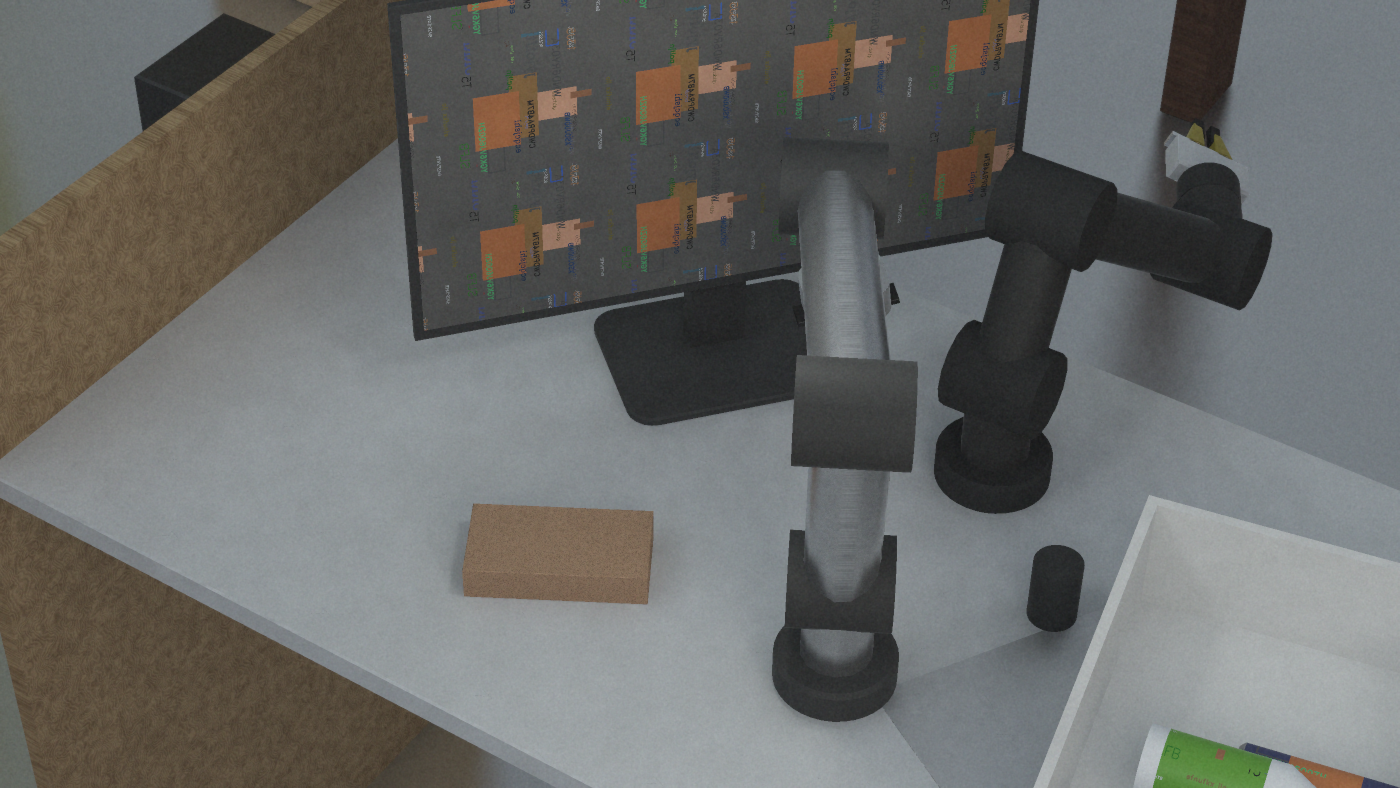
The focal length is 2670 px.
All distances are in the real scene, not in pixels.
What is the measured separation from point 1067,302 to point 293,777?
4.977ft

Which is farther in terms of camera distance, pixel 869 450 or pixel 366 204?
pixel 366 204

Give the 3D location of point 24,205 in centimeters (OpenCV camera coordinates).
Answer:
(-108.0, -30.1, 427.3)

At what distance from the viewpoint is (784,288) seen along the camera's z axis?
2.680 m

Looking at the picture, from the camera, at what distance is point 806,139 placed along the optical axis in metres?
2.260

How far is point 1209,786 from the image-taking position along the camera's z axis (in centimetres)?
210.8

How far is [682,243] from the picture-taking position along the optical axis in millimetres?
2507

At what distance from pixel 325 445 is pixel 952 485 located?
1.931ft

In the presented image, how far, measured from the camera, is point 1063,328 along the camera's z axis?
4075 millimetres

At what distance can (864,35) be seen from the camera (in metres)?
2.409

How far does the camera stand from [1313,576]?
2.276 m

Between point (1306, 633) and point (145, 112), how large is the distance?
2.123 m

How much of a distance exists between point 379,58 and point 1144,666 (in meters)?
1.043

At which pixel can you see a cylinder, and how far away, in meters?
(1055,588), 2.309 meters

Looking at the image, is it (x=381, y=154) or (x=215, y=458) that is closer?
(x=215, y=458)

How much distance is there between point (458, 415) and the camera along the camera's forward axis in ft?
8.361

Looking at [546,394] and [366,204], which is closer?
[546,394]

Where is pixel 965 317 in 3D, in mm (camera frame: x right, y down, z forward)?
(265, -76, 2665)

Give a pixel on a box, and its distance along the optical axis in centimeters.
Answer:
(558, 554), 236.4 centimeters
